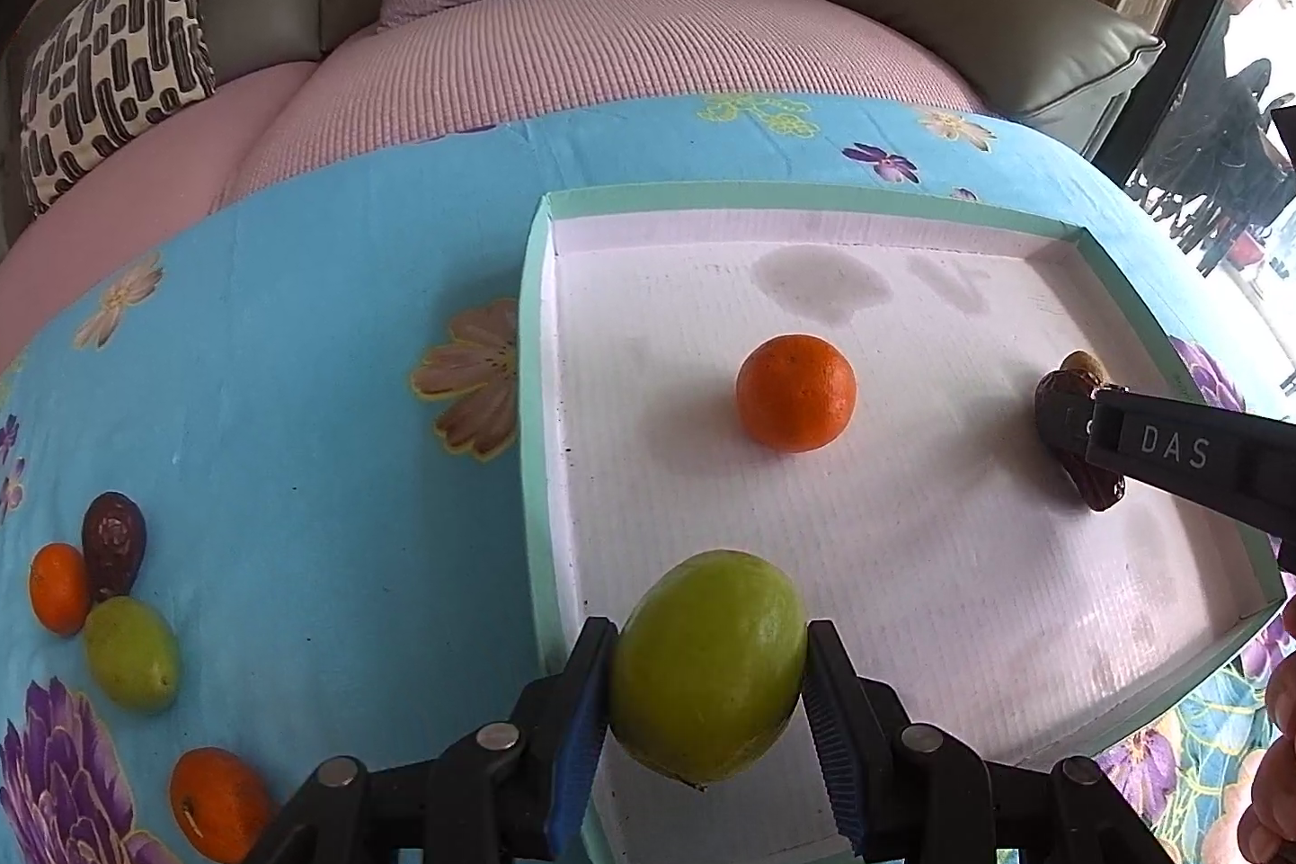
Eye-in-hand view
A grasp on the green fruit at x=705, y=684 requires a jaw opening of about 3.6 centimetres.
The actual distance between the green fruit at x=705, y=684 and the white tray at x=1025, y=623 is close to 12.3 centimetres.
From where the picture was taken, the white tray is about 15.5 centimetres away.
